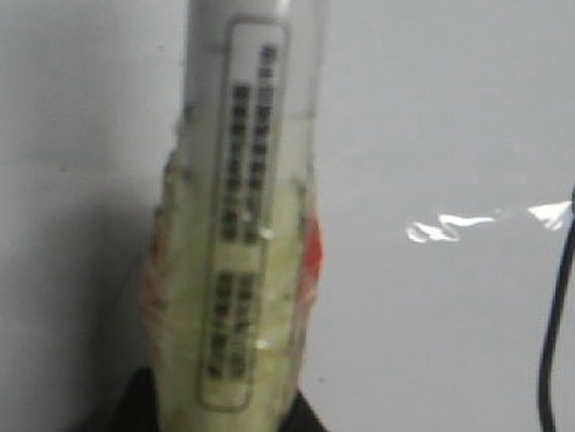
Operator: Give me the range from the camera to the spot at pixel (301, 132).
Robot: about 7.4 cm
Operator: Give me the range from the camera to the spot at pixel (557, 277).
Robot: about 16.0 cm
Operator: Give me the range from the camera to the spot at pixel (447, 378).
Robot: about 14.7 cm
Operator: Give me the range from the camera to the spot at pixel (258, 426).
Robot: about 8.4 cm
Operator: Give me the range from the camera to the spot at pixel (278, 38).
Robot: about 6.9 cm
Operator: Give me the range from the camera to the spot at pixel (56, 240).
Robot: about 10.7 cm
